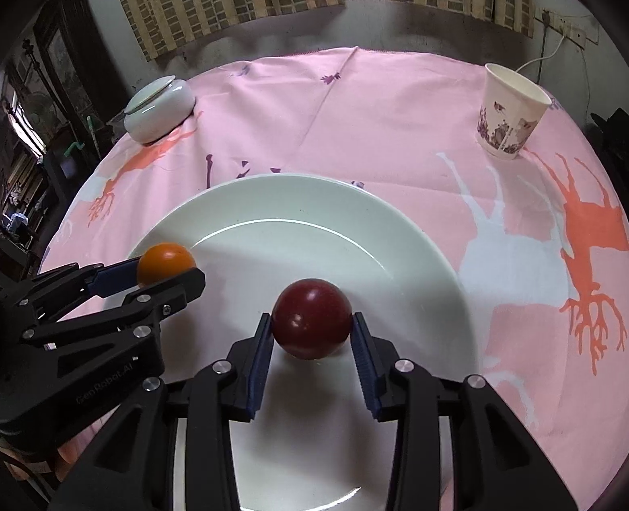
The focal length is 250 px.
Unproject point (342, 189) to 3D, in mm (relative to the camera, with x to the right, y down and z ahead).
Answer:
(18, -41, 151)

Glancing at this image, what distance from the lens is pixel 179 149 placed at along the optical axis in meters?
0.282

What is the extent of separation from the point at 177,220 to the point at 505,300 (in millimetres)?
244

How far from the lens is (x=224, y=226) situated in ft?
0.575

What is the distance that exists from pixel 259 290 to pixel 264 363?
0.242 feet

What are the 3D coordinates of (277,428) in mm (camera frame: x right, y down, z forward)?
(-21, 100, 116)

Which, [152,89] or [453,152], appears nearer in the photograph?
[453,152]

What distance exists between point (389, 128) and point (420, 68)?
0.192m

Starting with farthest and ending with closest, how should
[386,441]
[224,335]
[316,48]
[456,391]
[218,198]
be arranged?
[316,48] > [218,198] > [224,335] > [386,441] > [456,391]

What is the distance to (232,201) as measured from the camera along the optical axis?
6.78 inches

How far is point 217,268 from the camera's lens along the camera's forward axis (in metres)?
0.170

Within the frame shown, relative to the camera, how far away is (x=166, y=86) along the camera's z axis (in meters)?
0.279

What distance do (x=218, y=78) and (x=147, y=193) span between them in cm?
34.1

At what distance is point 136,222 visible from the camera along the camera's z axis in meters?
0.228

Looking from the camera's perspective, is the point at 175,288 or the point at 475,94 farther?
the point at 475,94

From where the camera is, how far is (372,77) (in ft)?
0.911

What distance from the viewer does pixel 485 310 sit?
12.8 centimetres
